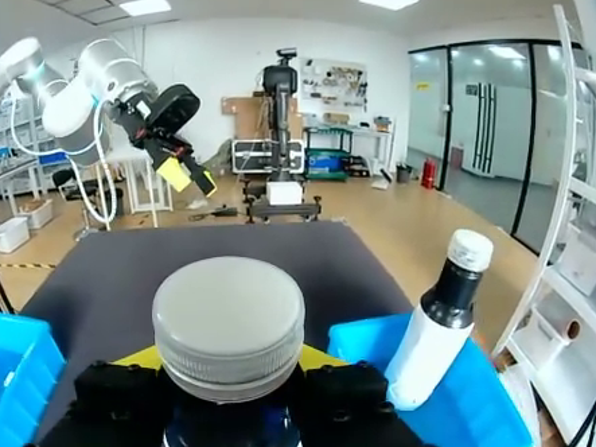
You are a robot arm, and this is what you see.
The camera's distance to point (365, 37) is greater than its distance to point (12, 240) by 2.21m.
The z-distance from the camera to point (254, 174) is 3.61m.
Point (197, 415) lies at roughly 0.07m from the camera.
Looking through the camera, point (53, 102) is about 0.33m away.
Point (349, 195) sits 3.43m from the camera.
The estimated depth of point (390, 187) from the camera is 3.90m.
